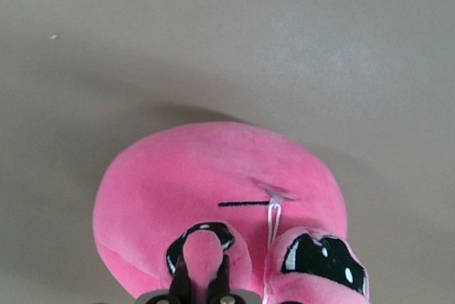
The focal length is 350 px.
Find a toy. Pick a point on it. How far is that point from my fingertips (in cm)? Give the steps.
Where the fingertips would meet: at (203, 274), depth ~ 16.4 cm
Toy: at (197, 191), depth ~ 26.8 cm
Ahead = object depth - fingertip depth = 26.8 - 16.4 = 10.4 cm
Right of the fingertips ~ -1.1 cm
Down from the fingertips ~ -2.5 cm
Total distance = sqrt(ahead**2 + right**2 + down**2) = sqrt(10.4**2 + (-1.1)**2 + (-2.5)**2) = 10.8 cm
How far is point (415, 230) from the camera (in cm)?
39.8
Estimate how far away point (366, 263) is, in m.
0.409
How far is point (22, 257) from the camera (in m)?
0.424
